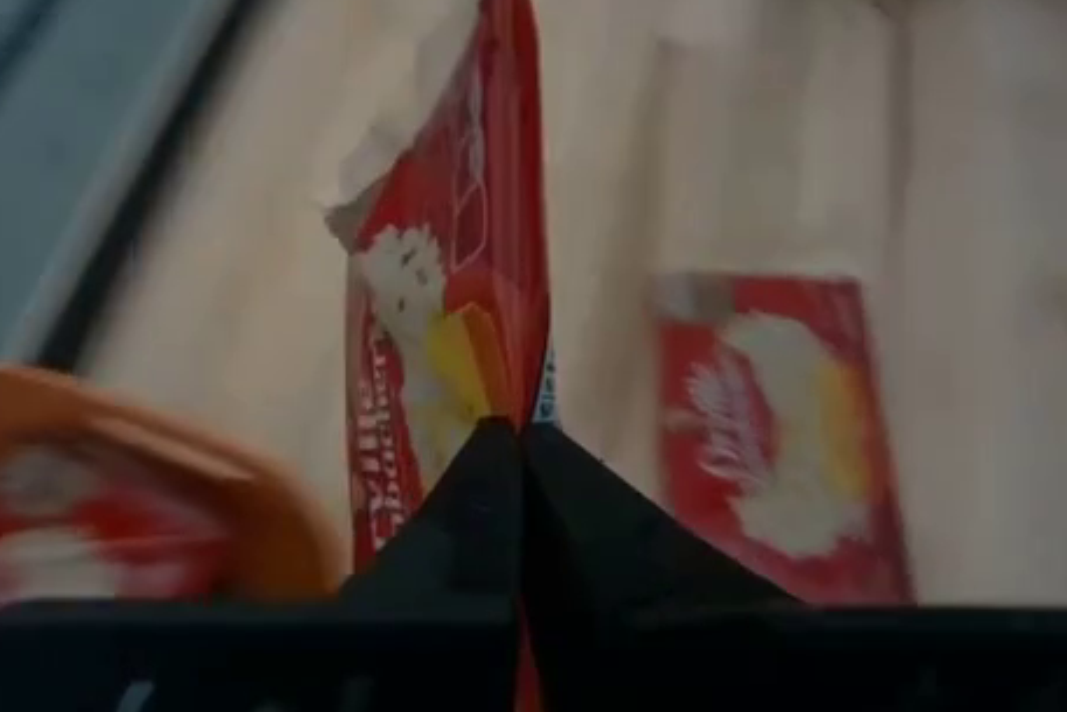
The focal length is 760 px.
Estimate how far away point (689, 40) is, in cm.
45.3
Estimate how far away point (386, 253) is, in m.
0.145
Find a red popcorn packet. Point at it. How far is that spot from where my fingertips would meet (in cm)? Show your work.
Where the fingertips would meet: pixel (526, 461), depth ≈ 11.0 cm
Red popcorn packet: pixel (773, 454), depth ≈ 34.7 cm
Ahead = object depth − fingertip depth = 34.7 − 11.0 = 23.7 cm
Right of the fingertips ≈ 13.6 cm
Down from the fingertips ≈ 3.8 cm
Total distance = √(ahead² + right² + down²) = √(23.7² + 13.6² + 3.8²) = 27.6 cm
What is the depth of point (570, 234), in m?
0.404
